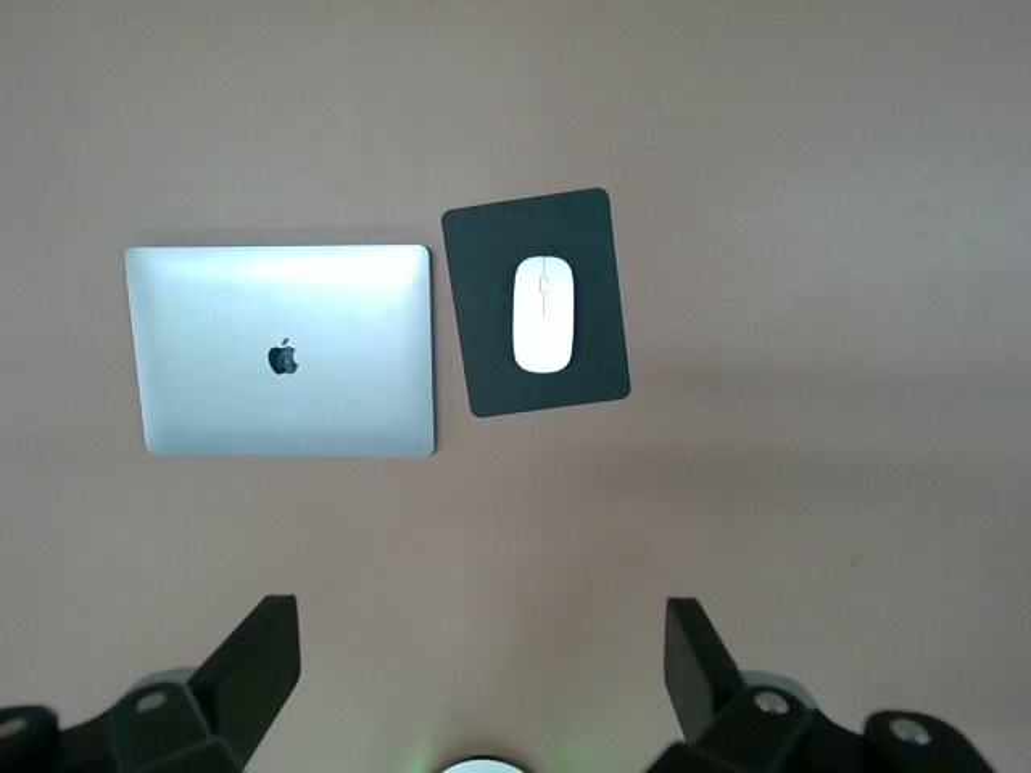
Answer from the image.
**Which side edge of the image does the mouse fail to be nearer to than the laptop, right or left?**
left

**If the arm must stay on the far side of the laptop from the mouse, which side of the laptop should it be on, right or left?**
left

